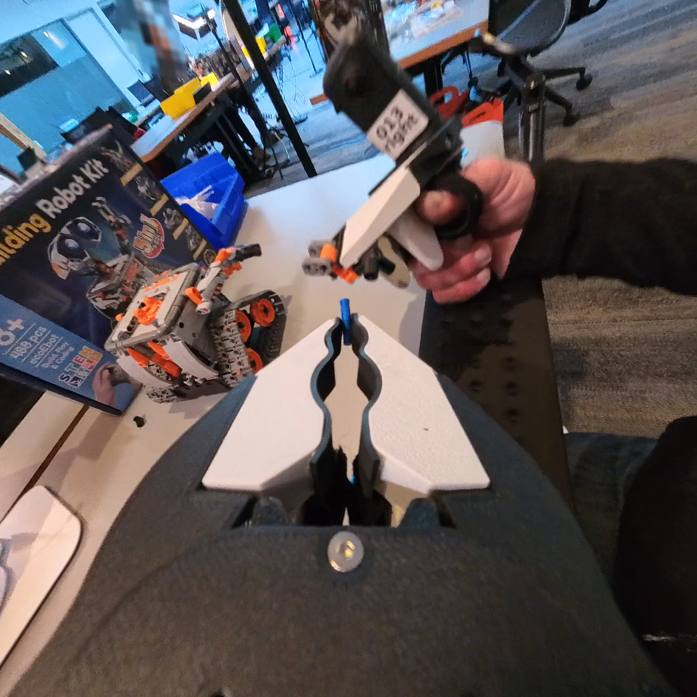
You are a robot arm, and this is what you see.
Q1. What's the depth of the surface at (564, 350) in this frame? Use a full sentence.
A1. The image puts the surface at (564, 350) at a depth of 96.7 cm.

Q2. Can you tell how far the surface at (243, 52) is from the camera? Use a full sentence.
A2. The z-distance from the camera to the surface at (243, 52) is 246.8 cm.

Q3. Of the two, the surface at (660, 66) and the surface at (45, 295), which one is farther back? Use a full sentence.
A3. Between the surface at (45, 295) and the surface at (660, 66), the one that lies farther from the camera is the surface at (660, 66).

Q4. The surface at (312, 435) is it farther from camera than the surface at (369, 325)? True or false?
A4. False

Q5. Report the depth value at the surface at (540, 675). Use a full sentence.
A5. In this image, the depth of the surface at (540, 675) is roughly 3.8 cm.

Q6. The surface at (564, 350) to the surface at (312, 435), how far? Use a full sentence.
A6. Measured point to point, the surface at (564, 350) and the surface at (312, 435) are 114.9 cm apart.

